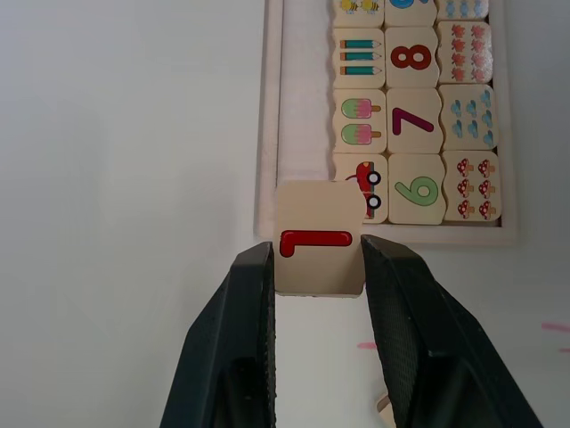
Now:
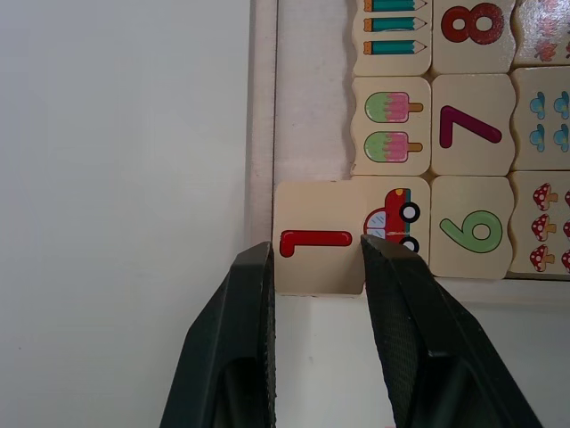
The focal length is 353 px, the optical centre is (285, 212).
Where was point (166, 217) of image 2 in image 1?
[198, 184]
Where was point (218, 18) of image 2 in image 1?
[241, 50]
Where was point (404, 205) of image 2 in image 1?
[370, 173]
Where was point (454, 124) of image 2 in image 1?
[402, 119]
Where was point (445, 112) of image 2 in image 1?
[395, 112]
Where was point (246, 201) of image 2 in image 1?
[258, 172]
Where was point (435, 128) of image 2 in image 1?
[389, 122]
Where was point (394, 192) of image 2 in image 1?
[363, 164]
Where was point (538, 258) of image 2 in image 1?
[463, 209]
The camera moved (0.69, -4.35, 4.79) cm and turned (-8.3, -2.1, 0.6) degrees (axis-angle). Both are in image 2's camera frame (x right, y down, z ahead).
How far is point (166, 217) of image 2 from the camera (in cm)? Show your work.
Same point in image 1: (198, 184)
Lens distortion: small
Corrected for the turn = (198, 184) rotated by (8.3, 2.1, -0.6) degrees = (209, 133)
Shift in y = 133 − 217 = -84 px
Pixels from centre = 133 − 212 = -79 px
Depth = (focal length × move down − pixels from centre × move ahead) / shift = (353 × (-4.35) − (-79) × 4.79) / (-84) = (-1535.55 − (-378.41)) / (-84) = -1157.14 / (-84) = 13.8 cm
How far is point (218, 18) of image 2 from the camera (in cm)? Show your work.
Same point in image 1: (241, 50)
Lens distortion: small
Corrected for the turn = (241, 50) rotated by (8.3, 2.1, -0.6) degrees = (249, -15)
Shift in y = -15 − 18 = -33 px
Pixels from centre = -15 − 212 = -227 px
Depth = (focal length × move down − pixels from centre × move ahead) / shift = (353 × (-4.35) − (-227) × 4.79) / (-33) = (-1535.55 − (-1087.33)) / (-33) = -448.22 / (-33) = 13.6 cm
